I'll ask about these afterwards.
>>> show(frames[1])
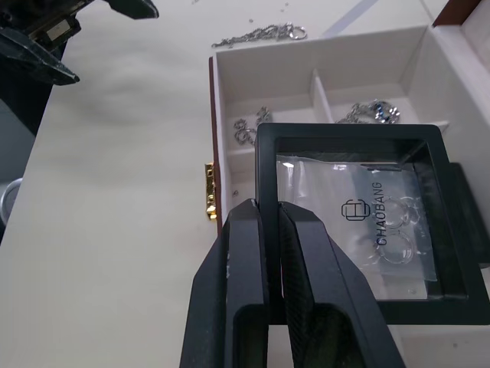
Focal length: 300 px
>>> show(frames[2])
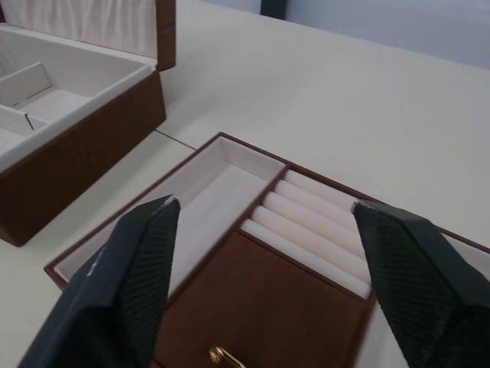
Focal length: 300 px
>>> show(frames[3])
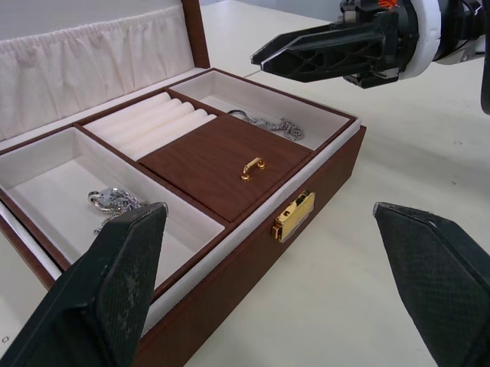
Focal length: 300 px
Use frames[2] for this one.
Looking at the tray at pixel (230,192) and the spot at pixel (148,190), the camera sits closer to the spot at pixel (148,190).
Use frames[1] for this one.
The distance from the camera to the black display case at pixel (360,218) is 0.107 m.
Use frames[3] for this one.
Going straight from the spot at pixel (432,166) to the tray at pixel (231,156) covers 0.202 m.
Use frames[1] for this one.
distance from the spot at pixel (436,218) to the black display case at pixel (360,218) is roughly 0.026 m
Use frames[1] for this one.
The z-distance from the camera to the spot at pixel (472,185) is 0.188 m.
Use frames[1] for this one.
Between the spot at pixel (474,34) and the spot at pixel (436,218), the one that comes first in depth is the spot at pixel (436,218).
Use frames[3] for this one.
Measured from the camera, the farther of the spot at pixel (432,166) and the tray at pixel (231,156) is the spot at pixel (432,166).
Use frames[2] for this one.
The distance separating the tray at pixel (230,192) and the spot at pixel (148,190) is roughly 0.063 m.
